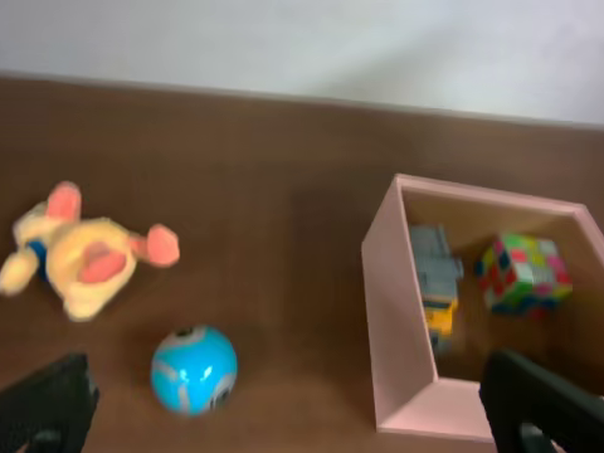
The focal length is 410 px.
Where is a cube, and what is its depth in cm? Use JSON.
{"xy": [521, 272], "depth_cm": 36.8}
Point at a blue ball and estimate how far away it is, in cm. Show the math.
Pixel: (194, 364)
Edge pixels: (194, 327), (194, 414)
Size in the image = 414 - 327 = 87 px
Real size ~ 5.5 cm
Distance = focal length * real size / size in the image = 410 * 5.5 / 87 = 25.9 cm
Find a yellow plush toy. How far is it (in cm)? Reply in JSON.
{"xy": [82, 252], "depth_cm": 29.4}
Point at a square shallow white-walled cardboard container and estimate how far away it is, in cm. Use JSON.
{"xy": [599, 344], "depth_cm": 34.0}
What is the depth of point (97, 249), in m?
0.290
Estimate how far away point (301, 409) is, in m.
0.312
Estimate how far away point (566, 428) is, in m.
0.068
